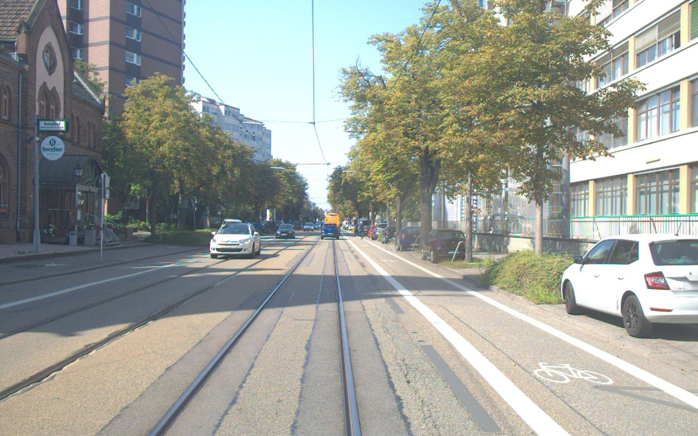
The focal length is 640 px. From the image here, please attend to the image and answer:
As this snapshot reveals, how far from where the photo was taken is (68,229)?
3160 cm

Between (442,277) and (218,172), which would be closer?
(442,277)

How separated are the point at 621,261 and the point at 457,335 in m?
3.13

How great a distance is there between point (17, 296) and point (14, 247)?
1536 cm

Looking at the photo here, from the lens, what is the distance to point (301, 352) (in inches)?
301

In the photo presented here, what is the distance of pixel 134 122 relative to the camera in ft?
138

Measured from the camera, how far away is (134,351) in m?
7.50

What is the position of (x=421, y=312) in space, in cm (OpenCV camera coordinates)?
(126, 157, 1107)

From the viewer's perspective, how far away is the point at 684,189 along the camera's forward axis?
107 ft

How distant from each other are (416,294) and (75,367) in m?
8.76

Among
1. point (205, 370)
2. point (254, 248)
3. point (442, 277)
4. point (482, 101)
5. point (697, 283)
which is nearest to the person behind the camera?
point (205, 370)

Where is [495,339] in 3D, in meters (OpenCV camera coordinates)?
(2.03, 1.59, 8.74)

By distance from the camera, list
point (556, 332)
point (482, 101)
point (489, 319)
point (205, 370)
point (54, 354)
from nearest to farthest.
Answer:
point (205, 370), point (54, 354), point (556, 332), point (489, 319), point (482, 101)

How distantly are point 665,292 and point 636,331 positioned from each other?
31.0 inches

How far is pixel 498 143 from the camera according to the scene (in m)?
21.3

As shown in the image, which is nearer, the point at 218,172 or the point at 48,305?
the point at 48,305

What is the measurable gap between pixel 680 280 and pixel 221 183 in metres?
54.4

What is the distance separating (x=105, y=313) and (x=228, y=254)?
16.8 metres

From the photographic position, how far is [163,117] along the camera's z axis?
41162mm

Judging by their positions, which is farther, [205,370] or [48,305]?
[48,305]

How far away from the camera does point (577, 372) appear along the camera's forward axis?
6574 millimetres

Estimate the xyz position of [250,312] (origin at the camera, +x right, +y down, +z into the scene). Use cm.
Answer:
(-172, 156, 1105)

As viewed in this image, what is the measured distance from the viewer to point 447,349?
25.8 ft
